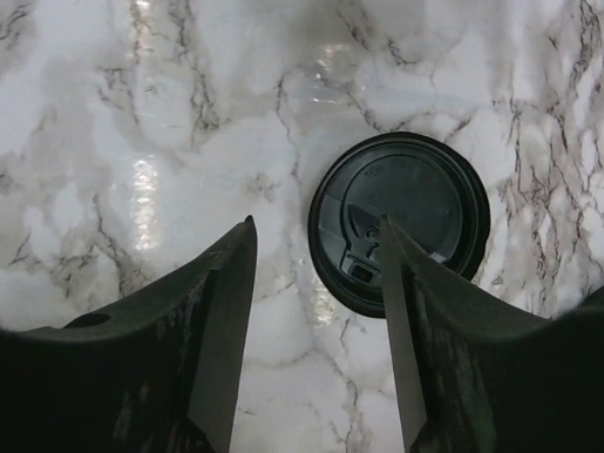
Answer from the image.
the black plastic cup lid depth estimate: 24 cm
